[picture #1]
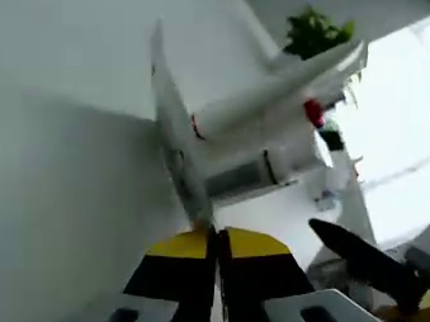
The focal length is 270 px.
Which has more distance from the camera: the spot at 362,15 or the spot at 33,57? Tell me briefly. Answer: Farther: the spot at 362,15
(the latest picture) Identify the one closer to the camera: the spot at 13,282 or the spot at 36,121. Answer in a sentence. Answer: It looks like the spot at 13,282 is nearer.
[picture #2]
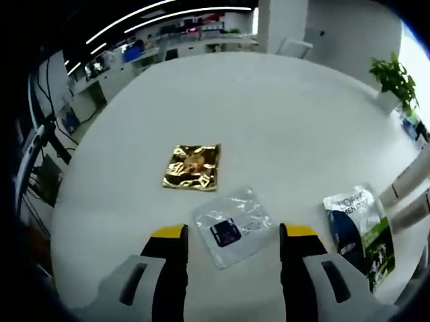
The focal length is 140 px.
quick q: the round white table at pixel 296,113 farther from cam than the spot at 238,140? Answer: Yes.
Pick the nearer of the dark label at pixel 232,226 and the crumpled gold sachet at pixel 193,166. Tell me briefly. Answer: The dark label, it seems.
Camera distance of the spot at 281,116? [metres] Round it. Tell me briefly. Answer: 0.22 meters, roughly.
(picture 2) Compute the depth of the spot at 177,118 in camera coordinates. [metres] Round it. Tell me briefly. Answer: Roughly 0.24 meters from the viewpoint.
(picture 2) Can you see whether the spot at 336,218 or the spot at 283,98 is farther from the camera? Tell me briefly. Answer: the spot at 283,98
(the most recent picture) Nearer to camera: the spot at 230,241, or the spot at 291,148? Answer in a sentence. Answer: The spot at 230,241 is in front.
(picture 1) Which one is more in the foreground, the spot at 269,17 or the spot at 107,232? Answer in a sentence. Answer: It looks like the spot at 107,232 is nearer.
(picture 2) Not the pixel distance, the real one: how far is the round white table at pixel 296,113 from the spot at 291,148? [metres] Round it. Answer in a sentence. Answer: They're about 0.10 meters apart.
